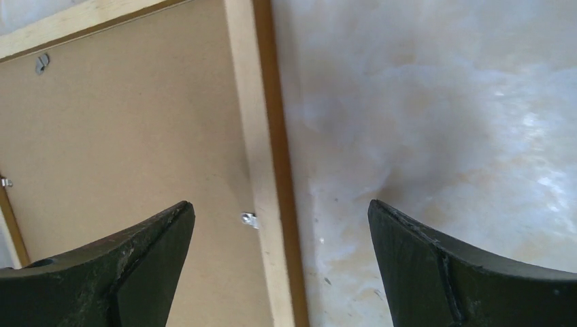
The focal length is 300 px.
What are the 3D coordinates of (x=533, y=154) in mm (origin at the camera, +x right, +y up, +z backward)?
(100, 5, -119)

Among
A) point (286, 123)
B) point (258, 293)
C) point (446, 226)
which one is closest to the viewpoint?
point (446, 226)

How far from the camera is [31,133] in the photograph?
26.7 cm

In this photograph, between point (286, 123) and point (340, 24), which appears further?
point (286, 123)

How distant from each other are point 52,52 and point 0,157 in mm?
152

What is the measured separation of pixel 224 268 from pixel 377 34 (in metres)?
0.174

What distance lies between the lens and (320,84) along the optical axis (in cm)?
14.8

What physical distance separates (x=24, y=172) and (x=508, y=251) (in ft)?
1.258

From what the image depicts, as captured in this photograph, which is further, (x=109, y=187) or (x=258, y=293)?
(x=109, y=187)

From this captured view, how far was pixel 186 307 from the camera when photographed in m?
0.232

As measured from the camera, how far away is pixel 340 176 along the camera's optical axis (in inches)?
6.14

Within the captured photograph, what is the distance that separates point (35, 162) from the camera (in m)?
0.267

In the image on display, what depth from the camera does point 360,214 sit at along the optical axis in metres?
0.156

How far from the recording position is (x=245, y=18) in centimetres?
14.4

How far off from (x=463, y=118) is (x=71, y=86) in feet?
0.888

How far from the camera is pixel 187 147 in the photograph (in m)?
0.194

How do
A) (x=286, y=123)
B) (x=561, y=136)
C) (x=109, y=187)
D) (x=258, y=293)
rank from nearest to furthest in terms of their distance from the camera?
(x=561, y=136)
(x=286, y=123)
(x=258, y=293)
(x=109, y=187)

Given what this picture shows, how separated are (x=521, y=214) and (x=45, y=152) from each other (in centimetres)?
33.7

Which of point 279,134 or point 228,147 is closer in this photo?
point 279,134

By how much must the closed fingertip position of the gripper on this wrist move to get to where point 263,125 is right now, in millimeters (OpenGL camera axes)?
(-9, 42, -6)

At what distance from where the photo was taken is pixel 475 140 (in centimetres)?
12.6

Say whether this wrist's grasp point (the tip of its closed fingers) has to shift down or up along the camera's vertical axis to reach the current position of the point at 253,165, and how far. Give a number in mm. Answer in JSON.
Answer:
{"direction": "up", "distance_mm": 20}

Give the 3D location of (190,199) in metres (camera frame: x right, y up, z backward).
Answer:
(-0.069, -0.024, -0.205)

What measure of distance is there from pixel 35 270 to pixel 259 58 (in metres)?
0.120

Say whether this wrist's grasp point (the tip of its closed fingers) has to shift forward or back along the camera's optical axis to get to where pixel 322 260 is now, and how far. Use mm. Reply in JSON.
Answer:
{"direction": "forward", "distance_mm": 25}

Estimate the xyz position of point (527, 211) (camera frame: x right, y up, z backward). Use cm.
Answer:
(10.2, -2.0, -12.4)

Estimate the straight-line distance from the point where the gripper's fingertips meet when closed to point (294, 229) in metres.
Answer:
0.031
